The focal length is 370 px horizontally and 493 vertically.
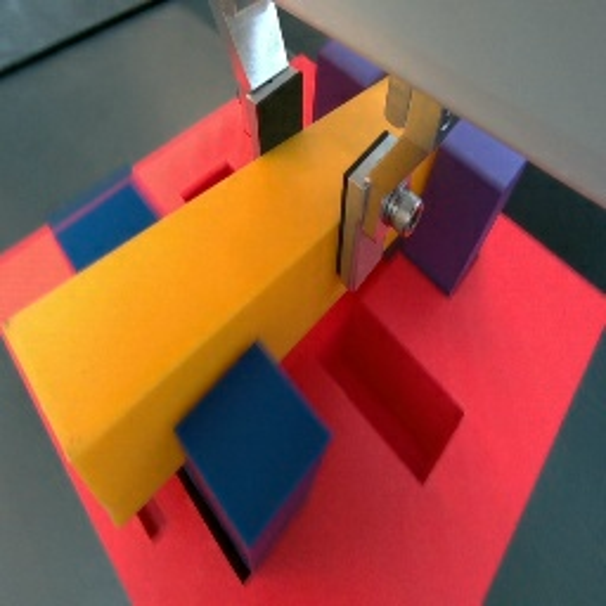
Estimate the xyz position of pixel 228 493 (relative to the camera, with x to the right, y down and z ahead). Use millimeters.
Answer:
(-17, 36, 91)

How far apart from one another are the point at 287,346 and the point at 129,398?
6.1 cm

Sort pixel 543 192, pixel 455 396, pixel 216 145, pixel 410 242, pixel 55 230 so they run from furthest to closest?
pixel 543 192 → pixel 216 145 → pixel 410 242 → pixel 455 396 → pixel 55 230

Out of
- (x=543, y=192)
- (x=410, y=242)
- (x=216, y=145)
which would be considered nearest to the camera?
(x=410, y=242)

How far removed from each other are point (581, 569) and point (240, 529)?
199mm

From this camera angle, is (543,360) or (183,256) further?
(543,360)

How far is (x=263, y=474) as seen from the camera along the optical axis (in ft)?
0.307

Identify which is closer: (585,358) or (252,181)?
(252,181)

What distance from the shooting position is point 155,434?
0.303ft

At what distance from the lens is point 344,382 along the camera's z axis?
0.214 m

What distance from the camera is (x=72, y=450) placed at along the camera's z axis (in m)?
0.075

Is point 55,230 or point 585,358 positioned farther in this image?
point 585,358

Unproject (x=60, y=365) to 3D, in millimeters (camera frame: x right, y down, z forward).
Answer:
(-55, 11, 85)

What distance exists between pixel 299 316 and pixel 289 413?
0.034m

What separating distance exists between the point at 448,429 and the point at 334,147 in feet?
0.362

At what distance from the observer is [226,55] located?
0.365 meters

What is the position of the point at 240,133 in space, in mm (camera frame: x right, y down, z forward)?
(-35, -80, 233)

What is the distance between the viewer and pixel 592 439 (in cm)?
21.9

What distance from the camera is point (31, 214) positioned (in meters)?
0.265

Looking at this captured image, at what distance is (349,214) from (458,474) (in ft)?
0.314

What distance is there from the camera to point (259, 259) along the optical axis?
10.8cm

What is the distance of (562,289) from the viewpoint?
194 millimetres
